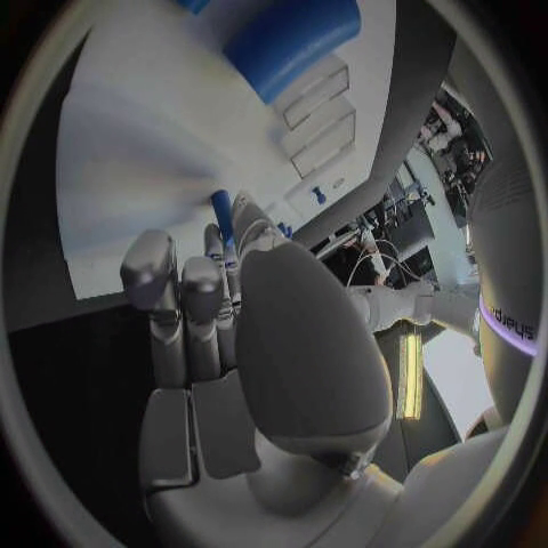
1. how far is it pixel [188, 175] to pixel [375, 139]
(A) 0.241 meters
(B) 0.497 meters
(A)
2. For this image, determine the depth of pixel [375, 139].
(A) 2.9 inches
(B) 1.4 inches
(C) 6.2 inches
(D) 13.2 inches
(C)
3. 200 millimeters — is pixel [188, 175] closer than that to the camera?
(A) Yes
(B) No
(A)
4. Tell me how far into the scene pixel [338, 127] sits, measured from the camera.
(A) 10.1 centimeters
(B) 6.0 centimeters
(A)
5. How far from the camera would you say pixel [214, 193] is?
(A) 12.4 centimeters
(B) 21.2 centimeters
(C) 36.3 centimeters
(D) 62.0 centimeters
(A)
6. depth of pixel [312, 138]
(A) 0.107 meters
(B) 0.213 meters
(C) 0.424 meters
(A)
